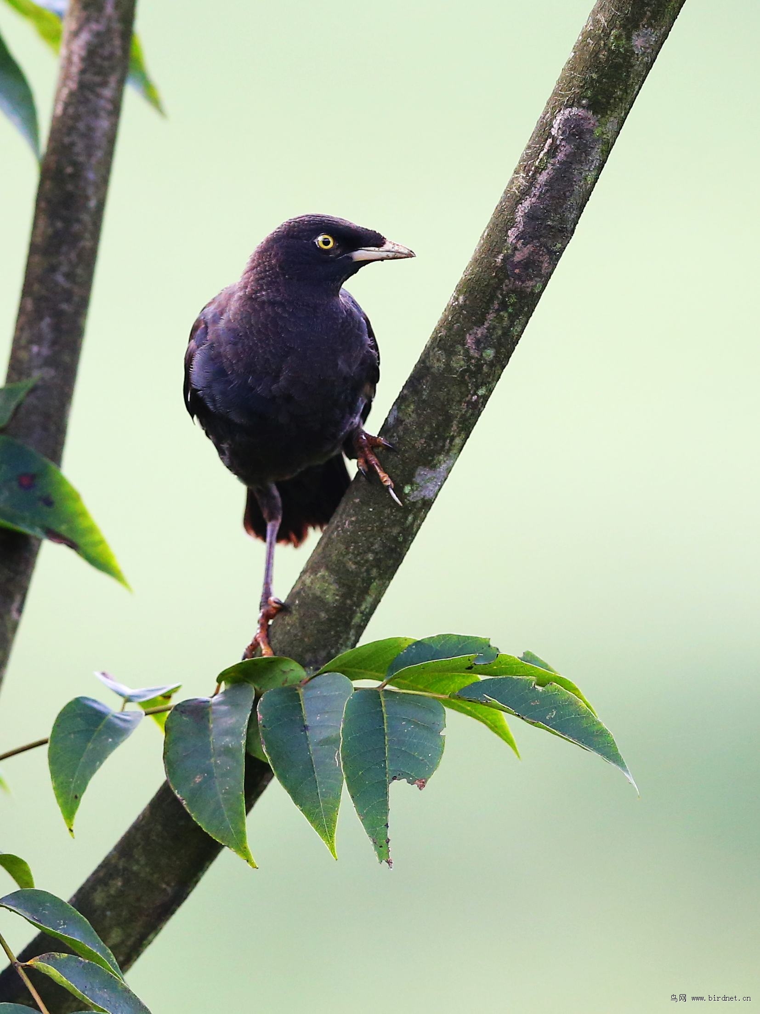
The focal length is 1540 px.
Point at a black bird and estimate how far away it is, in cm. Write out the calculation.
Location: (291, 379)
Opposite edges: (263, 653), (306, 215)
Apparent size = sqrt((306 - 263)^2 + (653 - 215)^2) = 440 px
Actual size: about 16.5 cm
Distance from the camera = focal length * actual size / apparent size = 1540 * 16.5 / 440 = 57.8 cm
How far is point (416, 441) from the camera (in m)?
0.462
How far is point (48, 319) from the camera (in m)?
0.567
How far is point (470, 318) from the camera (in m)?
0.455
